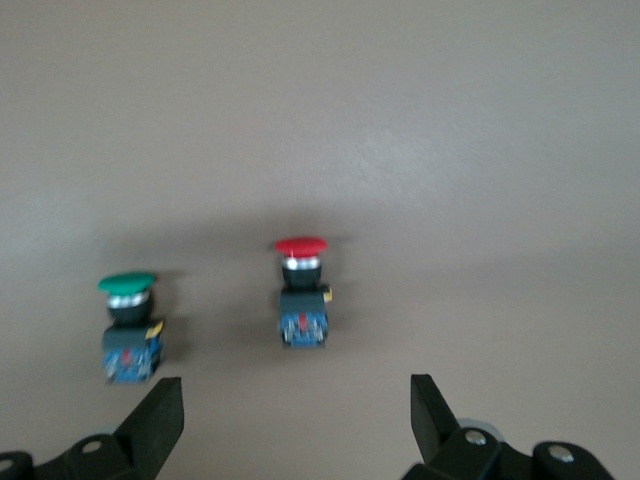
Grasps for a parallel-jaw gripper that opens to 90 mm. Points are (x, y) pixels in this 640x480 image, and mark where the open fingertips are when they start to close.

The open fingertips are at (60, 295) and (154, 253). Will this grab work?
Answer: No

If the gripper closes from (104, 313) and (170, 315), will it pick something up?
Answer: Yes

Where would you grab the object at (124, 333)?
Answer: [[100, 326], [174, 324]]

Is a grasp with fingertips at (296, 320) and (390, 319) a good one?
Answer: No

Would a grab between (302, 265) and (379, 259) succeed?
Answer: No

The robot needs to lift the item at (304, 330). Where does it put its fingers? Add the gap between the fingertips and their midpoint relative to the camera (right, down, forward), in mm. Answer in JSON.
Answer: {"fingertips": [[268, 290], [345, 284]], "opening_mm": 59, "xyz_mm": [-12, 36, 300]}

